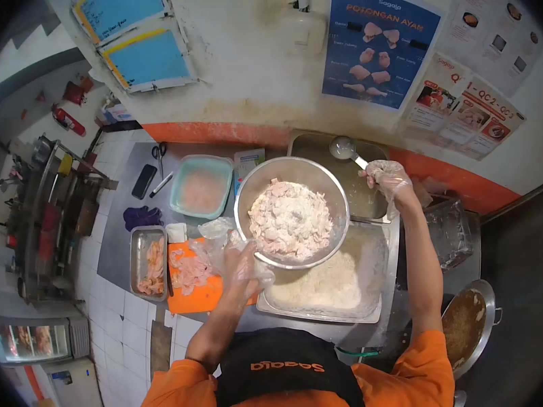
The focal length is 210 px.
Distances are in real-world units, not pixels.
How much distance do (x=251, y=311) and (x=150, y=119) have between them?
789mm

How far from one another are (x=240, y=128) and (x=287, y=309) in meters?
0.576

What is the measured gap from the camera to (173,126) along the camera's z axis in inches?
27.41

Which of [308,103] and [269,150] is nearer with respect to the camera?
[308,103]

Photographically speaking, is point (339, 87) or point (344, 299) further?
point (344, 299)

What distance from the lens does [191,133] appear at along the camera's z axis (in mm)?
721

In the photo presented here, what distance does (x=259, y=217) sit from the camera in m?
0.488

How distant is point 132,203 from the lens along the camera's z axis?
0.728 meters

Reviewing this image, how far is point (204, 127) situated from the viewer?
686 millimetres

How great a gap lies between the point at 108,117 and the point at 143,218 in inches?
86.36

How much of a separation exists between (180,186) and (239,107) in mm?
342

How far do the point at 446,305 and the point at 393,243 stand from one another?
0.341 meters

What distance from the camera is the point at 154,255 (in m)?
0.624

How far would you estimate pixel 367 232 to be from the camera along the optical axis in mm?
527

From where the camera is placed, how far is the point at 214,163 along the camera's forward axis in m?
0.683

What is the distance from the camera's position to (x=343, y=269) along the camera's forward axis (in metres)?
0.612

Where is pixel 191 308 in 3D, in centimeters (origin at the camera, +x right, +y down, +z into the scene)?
(-28.0, 36.2, 61.4)

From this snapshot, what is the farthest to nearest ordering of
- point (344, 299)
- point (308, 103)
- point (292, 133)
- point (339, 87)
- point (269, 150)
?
point (269, 150)
point (292, 133)
point (344, 299)
point (308, 103)
point (339, 87)

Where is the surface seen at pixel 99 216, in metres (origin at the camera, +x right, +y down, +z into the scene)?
(-2.042, 0.154, 1.839)

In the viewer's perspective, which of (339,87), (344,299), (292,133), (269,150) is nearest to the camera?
(339,87)

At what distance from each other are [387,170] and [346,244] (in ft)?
1.022

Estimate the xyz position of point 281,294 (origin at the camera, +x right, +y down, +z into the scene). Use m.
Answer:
(0.030, 0.276, 0.587)
